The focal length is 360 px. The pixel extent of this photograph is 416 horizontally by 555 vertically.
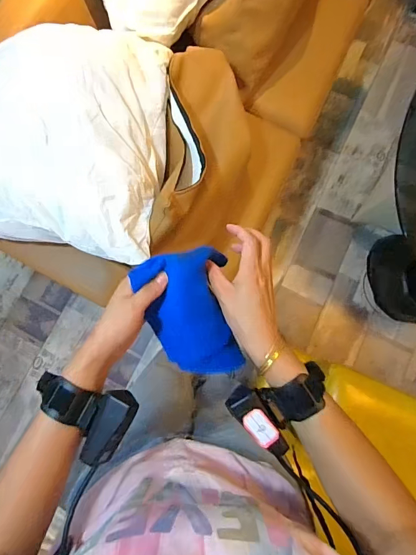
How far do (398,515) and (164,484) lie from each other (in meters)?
0.206

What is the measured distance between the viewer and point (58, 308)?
4.619ft

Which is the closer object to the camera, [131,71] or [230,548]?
[230,548]

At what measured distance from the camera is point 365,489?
36.2cm

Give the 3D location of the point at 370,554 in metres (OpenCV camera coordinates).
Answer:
(0.134, 0.228, 0.350)

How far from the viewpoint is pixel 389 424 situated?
998mm

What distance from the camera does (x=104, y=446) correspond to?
0.369 m

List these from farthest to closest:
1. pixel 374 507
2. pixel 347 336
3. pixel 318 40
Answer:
pixel 347 336, pixel 318 40, pixel 374 507

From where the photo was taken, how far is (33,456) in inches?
13.95

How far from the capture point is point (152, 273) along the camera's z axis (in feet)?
1.280

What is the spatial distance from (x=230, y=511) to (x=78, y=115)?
2.026 ft

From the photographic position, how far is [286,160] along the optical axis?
3.405ft

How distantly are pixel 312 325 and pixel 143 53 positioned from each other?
1109 millimetres

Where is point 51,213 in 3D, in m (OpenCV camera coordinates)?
(-0.283, -0.118, 0.617)

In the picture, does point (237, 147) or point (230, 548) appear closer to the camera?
point (230, 548)

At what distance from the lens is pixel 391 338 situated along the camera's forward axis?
1.439 meters

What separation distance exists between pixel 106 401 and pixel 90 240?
0.341 m

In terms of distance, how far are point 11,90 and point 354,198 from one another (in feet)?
4.387

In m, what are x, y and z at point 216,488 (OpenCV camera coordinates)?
(0.005, 0.195, 0.372)

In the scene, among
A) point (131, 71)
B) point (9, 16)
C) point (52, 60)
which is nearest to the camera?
point (52, 60)

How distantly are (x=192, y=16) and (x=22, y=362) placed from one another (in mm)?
1316

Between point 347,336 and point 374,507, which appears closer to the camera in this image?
point 374,507

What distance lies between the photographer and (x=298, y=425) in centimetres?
39.1
